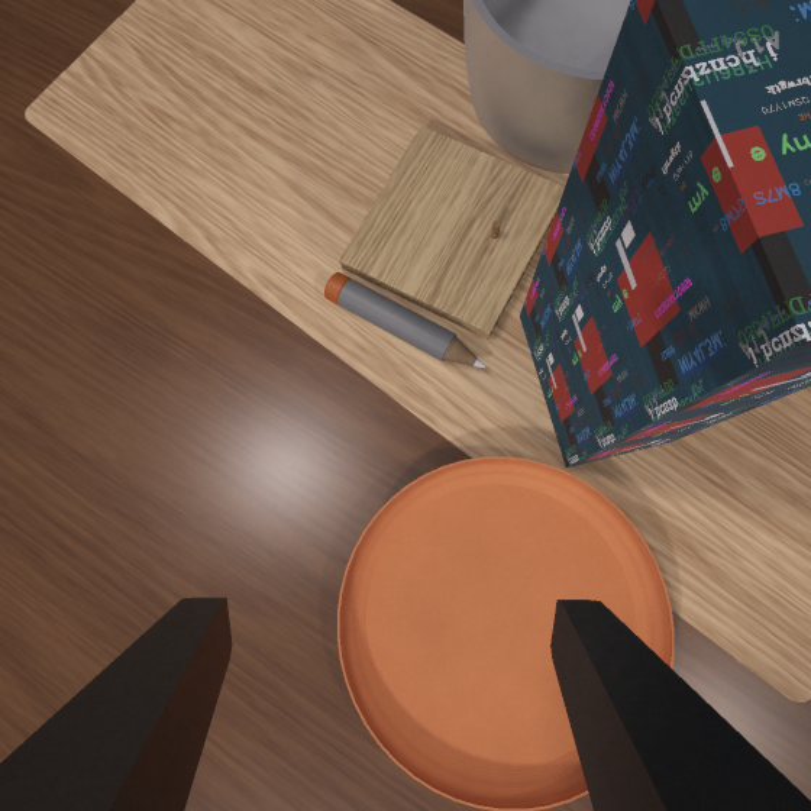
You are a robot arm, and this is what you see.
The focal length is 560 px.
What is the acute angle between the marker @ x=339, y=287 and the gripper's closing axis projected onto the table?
approximately 30 degrees
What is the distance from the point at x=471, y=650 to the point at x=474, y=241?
approximately 21.3 cm
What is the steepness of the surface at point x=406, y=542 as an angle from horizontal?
approximately 0 degrees
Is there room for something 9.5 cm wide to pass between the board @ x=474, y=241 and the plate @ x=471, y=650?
nope
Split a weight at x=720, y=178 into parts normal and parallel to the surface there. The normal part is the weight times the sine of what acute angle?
approximately 0 degrees
